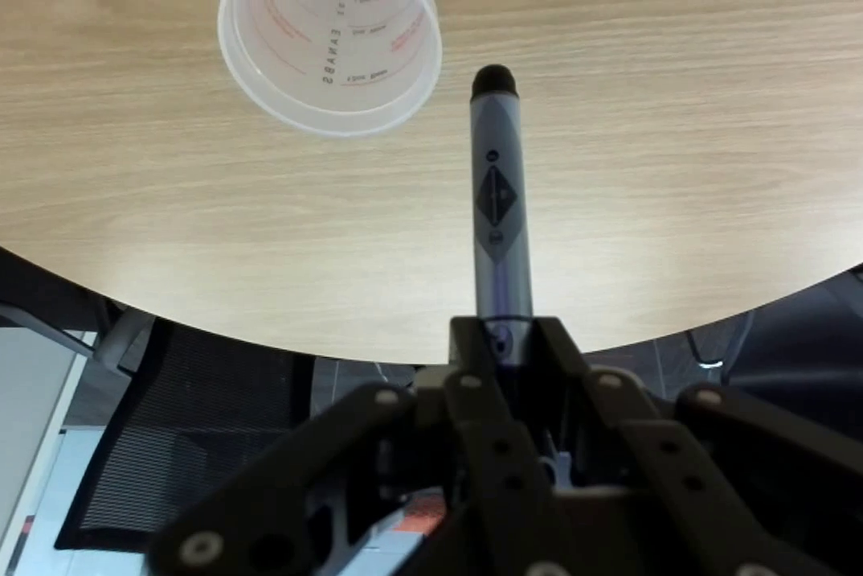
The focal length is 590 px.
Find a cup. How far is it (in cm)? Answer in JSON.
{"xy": [344, 113], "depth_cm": 28.2}
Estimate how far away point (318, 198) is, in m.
0.485
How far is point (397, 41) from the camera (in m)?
0.291
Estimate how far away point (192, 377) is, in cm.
124.1
